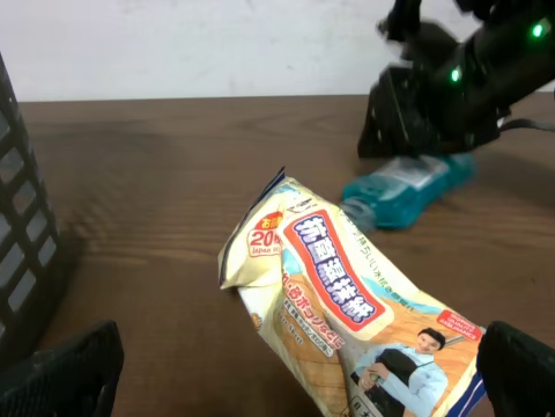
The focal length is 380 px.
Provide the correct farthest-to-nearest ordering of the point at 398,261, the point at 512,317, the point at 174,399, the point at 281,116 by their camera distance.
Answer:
the point at 281,116 → the point at 398,261 → the point at 512,317 → the point at 174,399

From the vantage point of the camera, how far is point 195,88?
58.2cm

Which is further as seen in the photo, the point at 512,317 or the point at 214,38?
the point at 214,38

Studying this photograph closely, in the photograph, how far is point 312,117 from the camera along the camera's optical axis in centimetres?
52.1

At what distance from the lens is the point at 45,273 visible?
0.835 ft

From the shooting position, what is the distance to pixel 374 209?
0.332 m

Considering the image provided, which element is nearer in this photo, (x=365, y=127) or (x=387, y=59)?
(x=365, y=127)

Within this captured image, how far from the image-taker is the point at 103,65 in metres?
0.559

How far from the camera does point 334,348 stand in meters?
0.203

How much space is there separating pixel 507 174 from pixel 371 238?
19.7 centimetres

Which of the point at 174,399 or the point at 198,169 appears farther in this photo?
the point at 198,169

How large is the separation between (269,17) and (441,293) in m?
0.430

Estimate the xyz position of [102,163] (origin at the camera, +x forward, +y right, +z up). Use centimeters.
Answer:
(43.8, -19.9, 5.1)

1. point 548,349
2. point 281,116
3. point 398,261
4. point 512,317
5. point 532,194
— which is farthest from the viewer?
point 281,116

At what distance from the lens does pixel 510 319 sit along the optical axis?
0.265 meters

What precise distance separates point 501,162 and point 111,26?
538 millimetres

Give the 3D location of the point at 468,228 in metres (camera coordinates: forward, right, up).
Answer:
(0.338, 0.177, -0.019)

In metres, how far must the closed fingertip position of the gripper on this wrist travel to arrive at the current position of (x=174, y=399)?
0.168

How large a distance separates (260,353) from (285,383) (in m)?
0.026

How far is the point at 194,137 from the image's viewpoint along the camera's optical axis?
0.481 m

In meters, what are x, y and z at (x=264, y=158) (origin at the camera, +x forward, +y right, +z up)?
(0.439, -0.015, 0.059)

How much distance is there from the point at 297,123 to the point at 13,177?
358 millimetres

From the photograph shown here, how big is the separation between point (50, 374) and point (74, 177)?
39.2cm

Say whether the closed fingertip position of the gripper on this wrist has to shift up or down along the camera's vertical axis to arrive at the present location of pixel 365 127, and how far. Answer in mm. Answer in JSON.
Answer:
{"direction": "up", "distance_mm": 106}

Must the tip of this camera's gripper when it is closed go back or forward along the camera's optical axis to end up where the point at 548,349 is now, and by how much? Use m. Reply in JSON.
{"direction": "back", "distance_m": 0.022}

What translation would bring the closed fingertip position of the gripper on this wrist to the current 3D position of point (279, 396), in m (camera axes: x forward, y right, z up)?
(0.130, -0.003, -0.079)

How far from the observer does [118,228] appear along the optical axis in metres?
0.349
